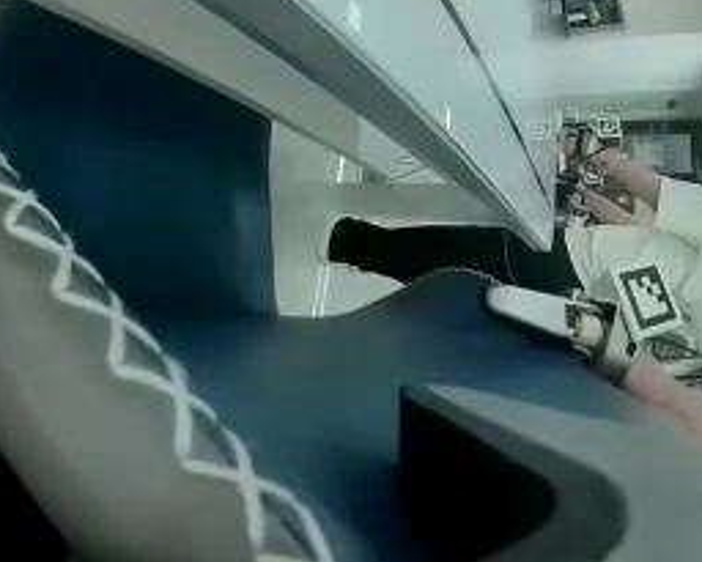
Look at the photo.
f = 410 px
the spot at pixel column 508, row 308 depth estimate (mm):
318
z offset the spot at pixel column 303, row 283 from the spot at pixel column 607, row 360 (mm):
1091
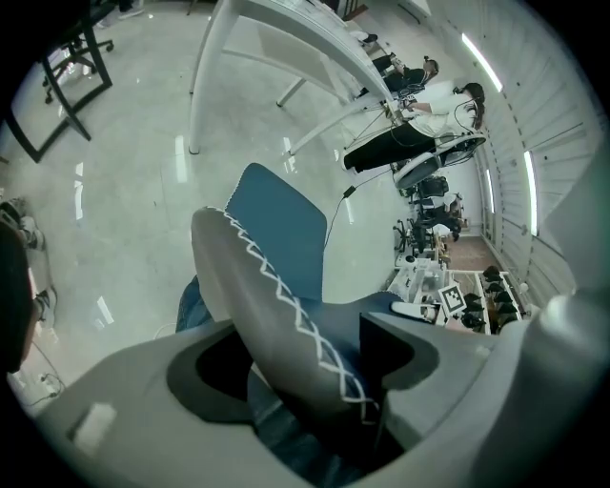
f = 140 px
the spot at pixel column 391, row 234 depth estimate (mm):
2377
